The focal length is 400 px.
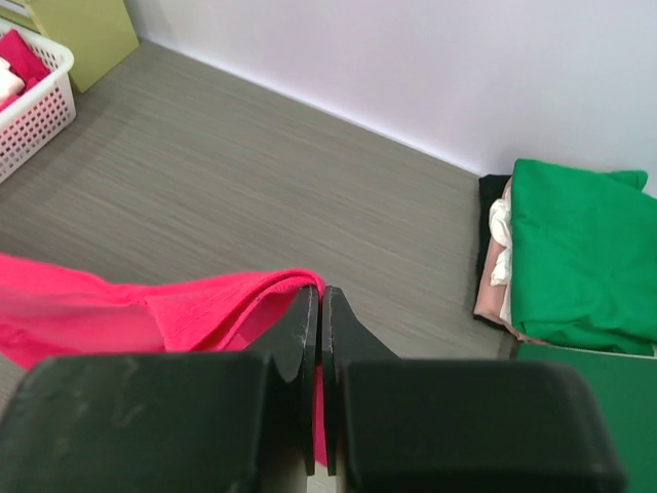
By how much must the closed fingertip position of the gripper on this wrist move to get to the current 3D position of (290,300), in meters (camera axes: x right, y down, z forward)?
(-0.011, 0.001, -0.008)

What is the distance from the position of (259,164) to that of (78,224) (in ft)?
0.881

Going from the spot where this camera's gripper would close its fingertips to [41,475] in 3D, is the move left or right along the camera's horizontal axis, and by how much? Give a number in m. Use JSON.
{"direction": "left", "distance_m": 0.018}

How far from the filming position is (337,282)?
54.2 centimetres

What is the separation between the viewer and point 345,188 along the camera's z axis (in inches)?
24.27

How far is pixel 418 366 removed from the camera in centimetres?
3.5

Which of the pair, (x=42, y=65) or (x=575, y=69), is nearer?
(x=575, y=69)

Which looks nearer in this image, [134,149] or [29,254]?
[29,254]

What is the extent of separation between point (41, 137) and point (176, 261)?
0.952 ft

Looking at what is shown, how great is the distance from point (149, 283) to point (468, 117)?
0.505m

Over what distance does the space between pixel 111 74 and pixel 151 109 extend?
0.117 m

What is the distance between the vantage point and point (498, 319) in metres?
0.495

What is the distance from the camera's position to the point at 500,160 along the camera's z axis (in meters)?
0.622

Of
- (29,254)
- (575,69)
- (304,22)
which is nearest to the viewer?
(575,69)

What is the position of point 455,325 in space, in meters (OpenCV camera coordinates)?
(0.164, 0.103, 0.525)

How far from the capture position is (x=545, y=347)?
45.0 cm

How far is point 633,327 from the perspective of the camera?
0.421 metres

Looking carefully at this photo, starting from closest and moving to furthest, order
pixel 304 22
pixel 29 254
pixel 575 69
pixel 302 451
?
pixel 302 451 < pixel 575 69 < pixel 29 254 < pixel 304 22

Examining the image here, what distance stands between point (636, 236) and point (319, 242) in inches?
15.61

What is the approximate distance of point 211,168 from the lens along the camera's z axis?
0.616 meters

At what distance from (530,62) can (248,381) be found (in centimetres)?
57.2

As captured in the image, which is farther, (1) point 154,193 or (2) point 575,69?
(1) point 154,193

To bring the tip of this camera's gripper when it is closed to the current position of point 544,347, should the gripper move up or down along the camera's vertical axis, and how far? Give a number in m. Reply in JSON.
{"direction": "down", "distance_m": 0.097}

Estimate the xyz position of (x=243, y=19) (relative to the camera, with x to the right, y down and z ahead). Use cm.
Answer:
(-13.6, -35.9, 63.0)

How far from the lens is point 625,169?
21.33 inches

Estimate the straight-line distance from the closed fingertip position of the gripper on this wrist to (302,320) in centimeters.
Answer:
4.5

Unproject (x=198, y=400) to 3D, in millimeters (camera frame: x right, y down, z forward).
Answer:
(-11, 13, 33)
